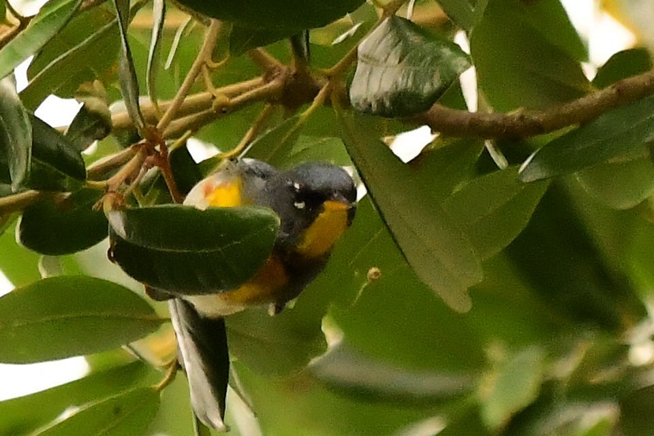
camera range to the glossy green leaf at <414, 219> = 333 mm
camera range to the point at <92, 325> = 406 mm
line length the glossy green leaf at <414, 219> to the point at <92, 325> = 124 mm
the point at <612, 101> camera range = 372 mm
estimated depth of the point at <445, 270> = 341 mm
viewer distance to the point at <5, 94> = 303 mm
